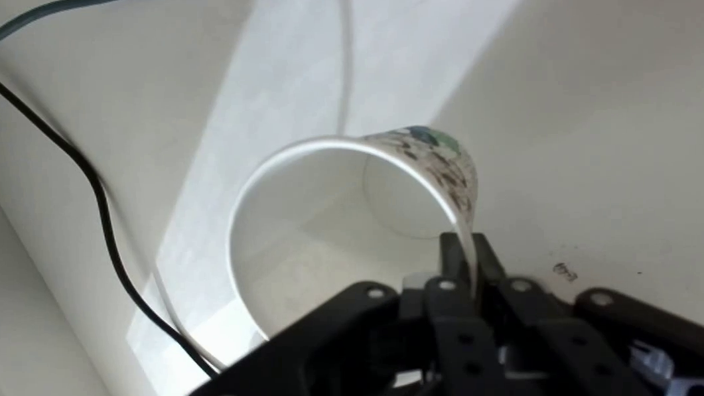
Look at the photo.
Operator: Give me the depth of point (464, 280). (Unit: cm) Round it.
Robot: 13 centimeters
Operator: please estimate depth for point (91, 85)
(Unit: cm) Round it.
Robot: 51 centimeters
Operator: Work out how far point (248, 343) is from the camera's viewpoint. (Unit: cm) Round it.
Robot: 52 centimeters
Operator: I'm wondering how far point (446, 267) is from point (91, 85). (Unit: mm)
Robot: 489 millimeters
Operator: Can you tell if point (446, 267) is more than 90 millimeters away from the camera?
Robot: yes
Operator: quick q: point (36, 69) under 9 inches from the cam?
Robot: no
